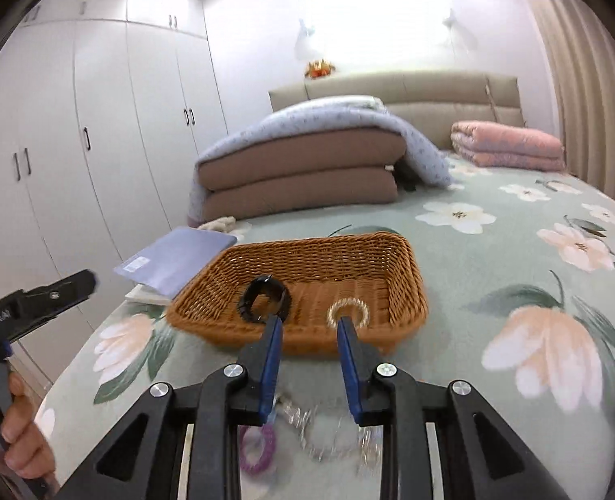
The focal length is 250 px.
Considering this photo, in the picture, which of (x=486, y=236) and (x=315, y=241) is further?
(x=486, y=236)

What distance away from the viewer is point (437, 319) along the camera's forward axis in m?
0.254

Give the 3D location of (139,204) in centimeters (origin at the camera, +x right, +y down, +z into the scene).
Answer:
(-92.6, -26.2, 113.5)

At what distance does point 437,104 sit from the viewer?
4.262 ft

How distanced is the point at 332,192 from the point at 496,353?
1.845 ft

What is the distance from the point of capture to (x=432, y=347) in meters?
0.223

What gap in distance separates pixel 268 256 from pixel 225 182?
1.478 feet

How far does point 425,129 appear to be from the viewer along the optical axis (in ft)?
4.535

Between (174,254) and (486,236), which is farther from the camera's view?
(174,254)

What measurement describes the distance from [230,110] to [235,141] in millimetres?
1536

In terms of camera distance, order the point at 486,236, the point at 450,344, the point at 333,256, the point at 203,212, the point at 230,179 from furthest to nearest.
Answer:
the point at 203,212, the point at 230,179, the point at 486,236, the point at 333,256, the point at 450,344

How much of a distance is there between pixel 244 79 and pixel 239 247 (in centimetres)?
196.1

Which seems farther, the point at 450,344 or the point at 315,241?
the point at 315,241

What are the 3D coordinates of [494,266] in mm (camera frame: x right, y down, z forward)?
(288, 23, 306)

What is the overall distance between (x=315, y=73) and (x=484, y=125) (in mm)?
1208

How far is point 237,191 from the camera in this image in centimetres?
73.2

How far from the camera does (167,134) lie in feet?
4.272

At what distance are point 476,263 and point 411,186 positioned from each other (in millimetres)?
497

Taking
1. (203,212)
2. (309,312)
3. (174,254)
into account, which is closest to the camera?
(309,312)

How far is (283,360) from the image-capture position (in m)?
0.252

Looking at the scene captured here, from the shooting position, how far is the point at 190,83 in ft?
4.686

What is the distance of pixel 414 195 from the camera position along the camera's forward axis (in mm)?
676

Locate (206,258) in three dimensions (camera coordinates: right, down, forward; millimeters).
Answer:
(-216, 16, 504)
